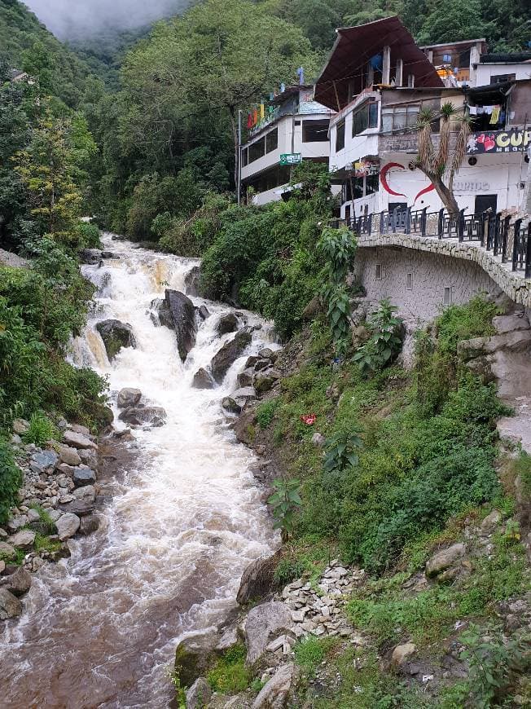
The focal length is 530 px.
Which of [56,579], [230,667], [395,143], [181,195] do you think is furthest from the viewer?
[181,195]

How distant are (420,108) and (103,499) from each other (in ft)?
63.9

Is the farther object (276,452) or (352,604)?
(276,452)

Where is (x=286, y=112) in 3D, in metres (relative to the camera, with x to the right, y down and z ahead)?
(1.29, -15.06, 32.75)

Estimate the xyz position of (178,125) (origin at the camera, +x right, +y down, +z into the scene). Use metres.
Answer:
(-6.40, -16.85, 38.84)

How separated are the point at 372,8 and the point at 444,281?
154ft

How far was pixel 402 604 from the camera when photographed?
7.32 m

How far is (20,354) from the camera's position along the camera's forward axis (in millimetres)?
14180

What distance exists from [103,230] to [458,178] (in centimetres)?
2917

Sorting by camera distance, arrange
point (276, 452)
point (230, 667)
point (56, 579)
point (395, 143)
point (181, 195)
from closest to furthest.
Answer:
point (230, 667) < point (56, 579) < point (276, 452) < point (395, 143) < point (181, 195)

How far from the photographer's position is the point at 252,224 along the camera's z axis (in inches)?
1051

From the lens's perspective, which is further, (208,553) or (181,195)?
(181,195)

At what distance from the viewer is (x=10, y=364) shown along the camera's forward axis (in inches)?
539

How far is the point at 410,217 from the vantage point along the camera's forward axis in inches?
647

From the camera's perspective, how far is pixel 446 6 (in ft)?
134

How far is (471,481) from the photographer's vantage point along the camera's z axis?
8719 millimetres

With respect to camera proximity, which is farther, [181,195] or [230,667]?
[181,195]

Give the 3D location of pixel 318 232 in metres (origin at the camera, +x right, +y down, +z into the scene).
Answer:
(2.25, -5.22, 22.56)

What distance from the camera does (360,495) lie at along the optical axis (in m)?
10.3

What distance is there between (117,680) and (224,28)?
40167 millimetres

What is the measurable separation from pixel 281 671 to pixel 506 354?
6998mm

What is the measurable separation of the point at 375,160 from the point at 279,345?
878 centimetres

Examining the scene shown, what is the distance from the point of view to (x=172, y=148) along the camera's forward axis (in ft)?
131
